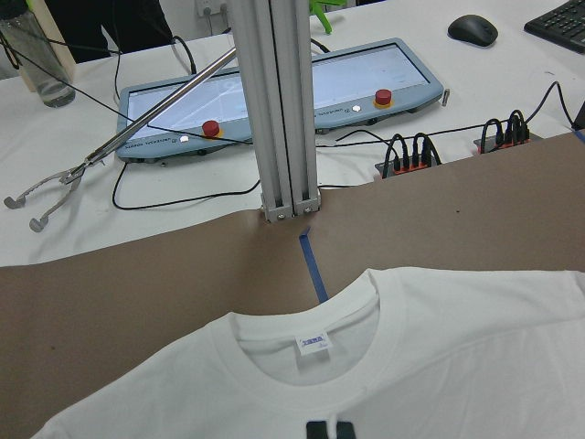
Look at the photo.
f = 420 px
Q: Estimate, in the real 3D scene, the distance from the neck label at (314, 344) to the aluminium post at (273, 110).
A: Around 8.8 in.
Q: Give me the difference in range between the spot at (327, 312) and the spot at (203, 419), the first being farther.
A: Around 2.2 in.
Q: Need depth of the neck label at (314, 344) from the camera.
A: Around 15.7 in.
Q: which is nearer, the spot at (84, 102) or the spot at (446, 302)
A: The spot at (446, 302).
